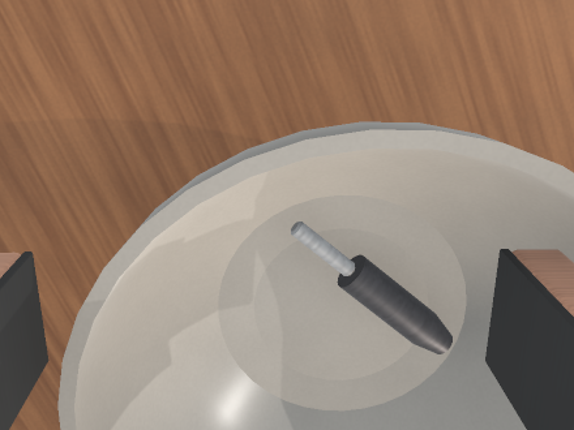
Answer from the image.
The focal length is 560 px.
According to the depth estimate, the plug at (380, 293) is fourteen centimetres from the camera.
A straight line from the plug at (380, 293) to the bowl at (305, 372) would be four centimetres long.
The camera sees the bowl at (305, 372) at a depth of sixteen centimetres.
